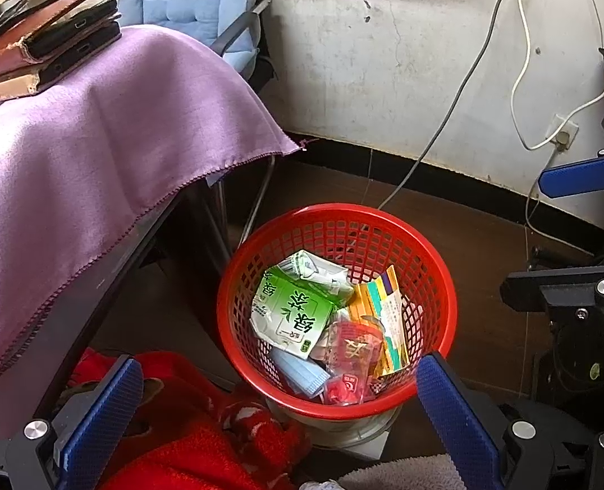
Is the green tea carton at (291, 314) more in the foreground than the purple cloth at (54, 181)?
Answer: No.
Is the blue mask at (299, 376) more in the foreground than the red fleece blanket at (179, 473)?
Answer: No.
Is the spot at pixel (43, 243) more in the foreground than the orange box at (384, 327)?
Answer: Yes.
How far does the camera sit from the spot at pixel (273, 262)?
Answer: About 0.357 meters.
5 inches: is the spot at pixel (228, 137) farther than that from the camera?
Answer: Yes.
